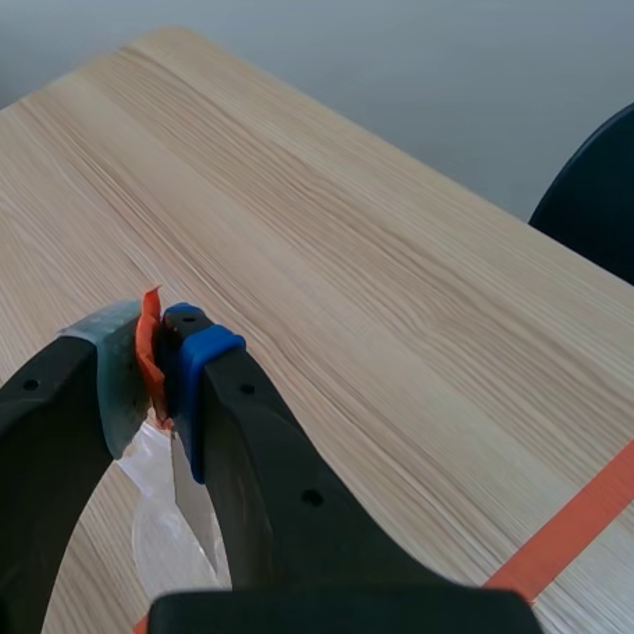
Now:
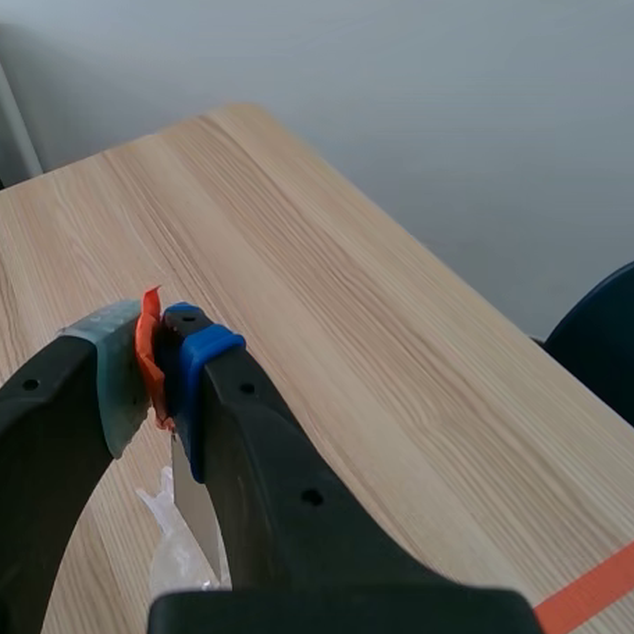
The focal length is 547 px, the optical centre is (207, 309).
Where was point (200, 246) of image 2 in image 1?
[142, 181]
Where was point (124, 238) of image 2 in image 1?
[56, 186]
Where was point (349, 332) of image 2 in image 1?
[320, 244]
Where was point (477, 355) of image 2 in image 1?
[463, 244]
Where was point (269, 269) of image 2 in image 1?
[221, 192]
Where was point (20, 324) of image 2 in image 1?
out of view
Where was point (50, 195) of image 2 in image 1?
out of view
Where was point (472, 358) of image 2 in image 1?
[457, 248]
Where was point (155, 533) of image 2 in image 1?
[137, 498]
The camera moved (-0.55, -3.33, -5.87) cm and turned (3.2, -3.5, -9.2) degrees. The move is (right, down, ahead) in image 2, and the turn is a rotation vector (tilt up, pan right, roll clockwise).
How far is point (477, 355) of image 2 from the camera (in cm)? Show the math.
Same point in image 1: (463, 244)
Lens distortion: small
With the camera's turn undone = (463, 244) rotated by (-3.2, 3.5, 9.2) degrees = (509, 319)
Parallax in y = 319 − 355 = -36 px
Pixels from centre = 319 − 309 = 10 px
Depth = (focal length × move down − pixels from centre × move ahead) / parallax = (547 × (-3.33) − 10 × (-5.87)) / (-36) = (-1821.51 − (-58.7)) / (-36) = -1762.81 / (-36) = 49.0 cm
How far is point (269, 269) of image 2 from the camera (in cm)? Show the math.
Same point in image 1: (221, 192)
Lens distortion: small
With the camera's turn undone = (221, 192) rotated by (-3.2, 3.5, 9.2) degrees = (270, 229)
Parallax in y = 229 − 269 = -40 px
Pixels from centre = 229 − 309 = -80 px
Depth = (focal length × move down − pixels from centre × move ahead) / parallax = (547 × (-3.33) − (-80) × (-5.87)) / (-40) = (-1821.51 − 469.6) / (-40) = -2291.11 / (-40) = 57.3 cm
